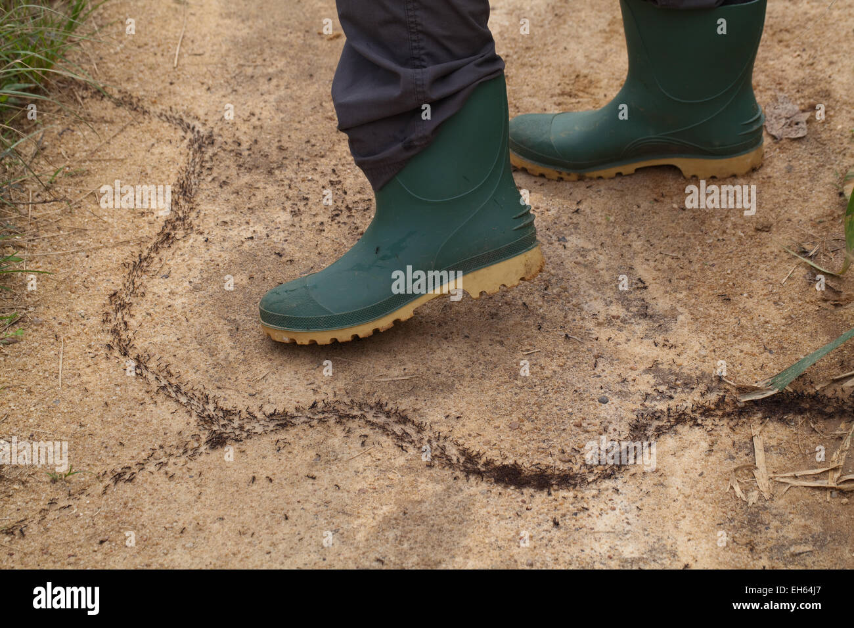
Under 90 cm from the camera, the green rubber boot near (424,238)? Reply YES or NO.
NO
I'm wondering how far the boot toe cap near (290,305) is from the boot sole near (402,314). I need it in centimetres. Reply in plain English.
The real-world distance between the boot sole near (402,314) and the boot toe cap near (290,305) is approximately 11.3 cm.
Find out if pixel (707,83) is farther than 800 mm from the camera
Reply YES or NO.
YES
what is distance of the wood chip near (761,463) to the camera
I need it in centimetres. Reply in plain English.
Measured from the camera, the wood chip near (761,463) is 105.9 cm away.
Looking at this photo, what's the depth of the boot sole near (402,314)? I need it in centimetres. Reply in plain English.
Seen from the camera, the boot sole near (402,314) lies at a depth of 119.7 cm.
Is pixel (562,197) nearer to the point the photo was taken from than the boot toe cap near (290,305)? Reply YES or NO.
NO
